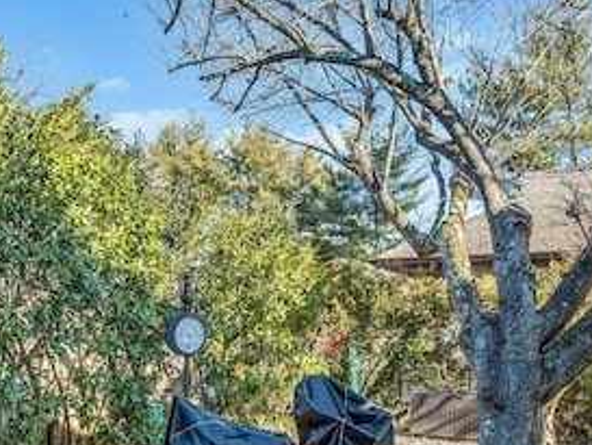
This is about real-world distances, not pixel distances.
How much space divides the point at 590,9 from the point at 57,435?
21.3 ft

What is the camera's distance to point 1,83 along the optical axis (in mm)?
6036

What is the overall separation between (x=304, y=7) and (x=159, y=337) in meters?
3.45

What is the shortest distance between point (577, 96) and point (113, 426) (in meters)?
9.25

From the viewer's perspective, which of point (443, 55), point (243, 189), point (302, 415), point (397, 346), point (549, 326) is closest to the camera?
point (549, 326)

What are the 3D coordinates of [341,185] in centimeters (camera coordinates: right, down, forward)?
(141, -108, 2222)

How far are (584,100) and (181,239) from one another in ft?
29.3

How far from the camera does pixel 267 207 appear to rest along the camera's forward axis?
9540 millimetres

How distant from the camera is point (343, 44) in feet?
22.0

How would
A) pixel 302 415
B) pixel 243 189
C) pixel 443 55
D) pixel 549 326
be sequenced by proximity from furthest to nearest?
pixel 243 189 > pixel 443 55 > pixel 302 415 > pixel 549 326

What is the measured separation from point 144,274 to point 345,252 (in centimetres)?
1521

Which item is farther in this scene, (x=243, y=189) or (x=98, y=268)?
(x=243, y=189)

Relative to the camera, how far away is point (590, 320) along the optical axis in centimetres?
566

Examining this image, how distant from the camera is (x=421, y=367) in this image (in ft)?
35.1

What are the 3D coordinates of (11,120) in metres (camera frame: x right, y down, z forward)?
(-2.24, -0.78, 5.53)

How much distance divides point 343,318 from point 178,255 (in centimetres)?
344

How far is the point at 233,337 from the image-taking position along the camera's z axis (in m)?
8.05

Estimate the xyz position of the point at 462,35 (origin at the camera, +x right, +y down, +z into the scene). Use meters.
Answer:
(2.08, -2.29, 9.18)

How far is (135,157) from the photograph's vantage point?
24.3 ft

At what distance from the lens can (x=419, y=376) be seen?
1075 centimetres

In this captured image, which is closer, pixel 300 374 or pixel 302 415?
pixel 302 415

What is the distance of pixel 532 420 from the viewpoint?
5.78 metres

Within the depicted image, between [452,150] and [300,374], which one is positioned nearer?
[452,150]
